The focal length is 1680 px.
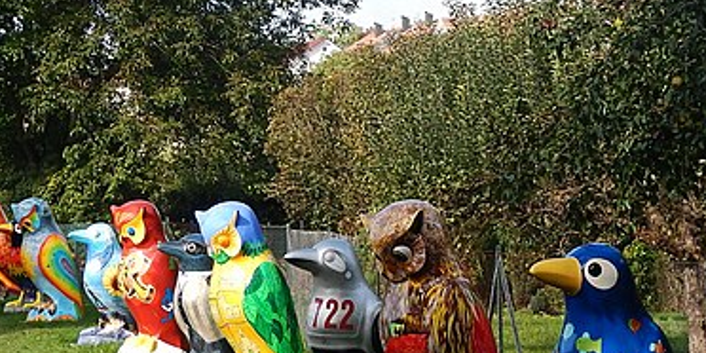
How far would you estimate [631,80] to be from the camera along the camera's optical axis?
949 centimetres

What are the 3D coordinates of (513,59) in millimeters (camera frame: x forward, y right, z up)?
(20296, 1938, 1411)

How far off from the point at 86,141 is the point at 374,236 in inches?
858

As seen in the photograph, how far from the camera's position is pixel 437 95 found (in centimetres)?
2163

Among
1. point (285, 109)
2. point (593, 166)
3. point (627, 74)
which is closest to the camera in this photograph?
point (627, 74)

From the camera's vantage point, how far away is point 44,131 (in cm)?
3586

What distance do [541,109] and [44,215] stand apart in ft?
36.8

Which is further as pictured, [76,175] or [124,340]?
[76,175]

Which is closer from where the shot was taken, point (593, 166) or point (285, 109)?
point (593, 166)

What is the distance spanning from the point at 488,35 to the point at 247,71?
12912mm

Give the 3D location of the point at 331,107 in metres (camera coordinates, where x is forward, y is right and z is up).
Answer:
(29.38, -0.38, 1.21)

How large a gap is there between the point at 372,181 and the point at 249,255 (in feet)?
23.8

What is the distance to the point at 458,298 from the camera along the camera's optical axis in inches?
472

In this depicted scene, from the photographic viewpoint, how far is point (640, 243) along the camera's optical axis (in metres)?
21.1

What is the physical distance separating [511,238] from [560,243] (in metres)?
0.61

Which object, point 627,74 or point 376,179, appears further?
point 376,179

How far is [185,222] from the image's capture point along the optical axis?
120 feet

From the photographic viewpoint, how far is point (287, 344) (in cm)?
1669

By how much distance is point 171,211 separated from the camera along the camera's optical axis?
36826 millimetres

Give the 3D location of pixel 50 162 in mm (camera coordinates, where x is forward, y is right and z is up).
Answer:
(36453, -6596, 310)

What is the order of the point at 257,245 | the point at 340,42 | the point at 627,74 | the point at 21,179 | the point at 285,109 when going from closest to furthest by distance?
the point at 627,74, the point at 257,245, the point at 285,109, the point at 21,179, the point at 340,42

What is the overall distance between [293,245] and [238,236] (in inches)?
262

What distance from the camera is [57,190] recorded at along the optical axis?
3489 cm
